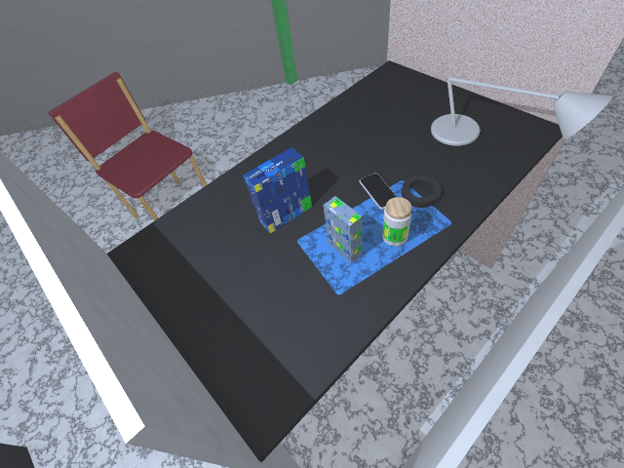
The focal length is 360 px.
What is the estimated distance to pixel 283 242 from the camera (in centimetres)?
106.9

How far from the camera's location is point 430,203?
1.075 m

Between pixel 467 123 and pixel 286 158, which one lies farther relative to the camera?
pixel 467 123

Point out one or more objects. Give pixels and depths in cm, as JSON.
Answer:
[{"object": "phone", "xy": [377, 189], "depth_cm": 113.9}, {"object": "box", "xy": [279, 189], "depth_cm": 99.4}, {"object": "jar", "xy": [397, 221], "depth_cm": 92.2}]

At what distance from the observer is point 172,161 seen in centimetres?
208.0

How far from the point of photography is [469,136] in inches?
48.27

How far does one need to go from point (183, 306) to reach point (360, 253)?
1.653ft

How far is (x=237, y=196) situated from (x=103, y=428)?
1367 millimetres

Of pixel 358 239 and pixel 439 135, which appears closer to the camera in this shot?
pixel 358 239

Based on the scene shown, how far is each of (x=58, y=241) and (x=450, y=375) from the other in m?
1.636

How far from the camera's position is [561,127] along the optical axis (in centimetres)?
98.1

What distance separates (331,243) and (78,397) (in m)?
1.643

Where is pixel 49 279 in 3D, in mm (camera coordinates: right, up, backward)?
(-330, -57, -452)

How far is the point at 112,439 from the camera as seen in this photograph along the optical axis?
1.663 meters

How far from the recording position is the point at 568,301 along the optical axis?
0.629 meters

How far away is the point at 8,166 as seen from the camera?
737 mm

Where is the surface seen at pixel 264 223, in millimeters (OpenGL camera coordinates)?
(-142, 31, -1078)

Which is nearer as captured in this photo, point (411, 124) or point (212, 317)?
point (212, 317)
